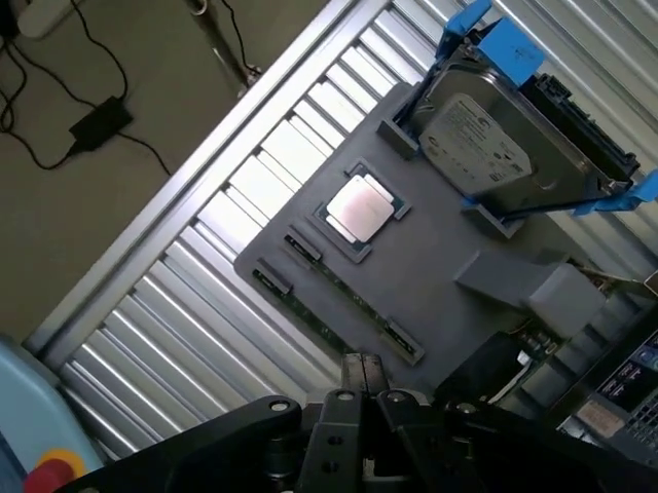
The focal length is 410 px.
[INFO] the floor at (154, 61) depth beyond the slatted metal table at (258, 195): 83cm
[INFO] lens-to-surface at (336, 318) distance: 33cm
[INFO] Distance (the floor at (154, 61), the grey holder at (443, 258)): 117cm
